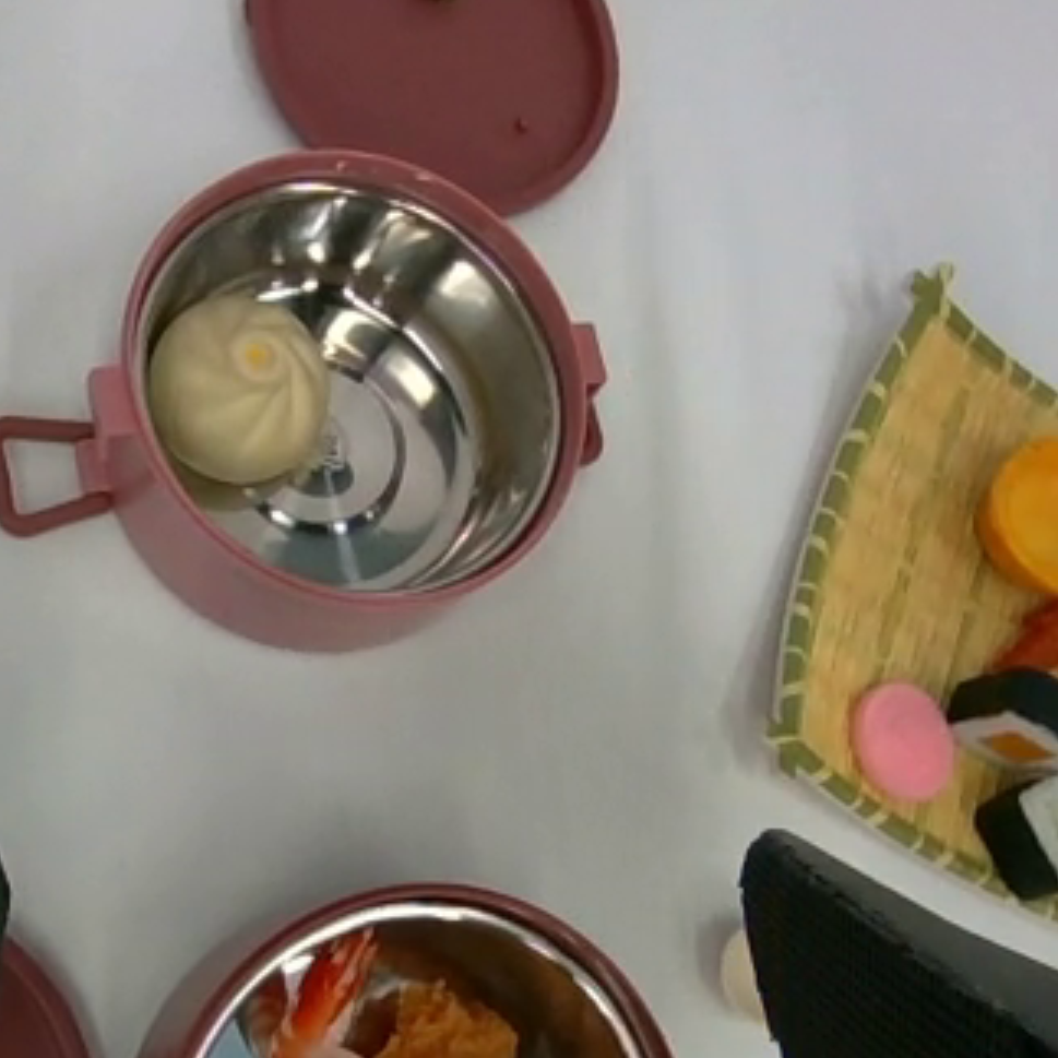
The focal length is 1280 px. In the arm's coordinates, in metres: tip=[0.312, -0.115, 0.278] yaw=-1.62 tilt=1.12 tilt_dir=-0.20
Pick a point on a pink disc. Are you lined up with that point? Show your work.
Pink disc: at (902, 738)
Going straight down, the gripper lands at: (117, 947)
Offset right in the picture ≈ 0.281 m
Offset up in the picture ≈ 0.079 m
Picture right, in the arm's axes = (cos(yaw), sin(yaw)) = (cos(-1.62), sin(-1.62)) = (-0.049, -0.999)
Picture up, in the arm's axes = (-sin(yaw), cos(yaw)) = (0.999, -0.049)
Move = offset right × picture right + offset up × picture up = 0.281 × (-0.049, -0.999) + 0.079 × (0.999, -0.049) = (0.065, -0.285) m
Target = tip + move = (0.312, -0.115) + (0.065, -0.285) = (0.377, -0.400) m
Length of the move = √(0.065² + (-0.285)²) = 0.292 m
Lined up (within 0.02 m)? 0.292 ≥ 0.02, so no
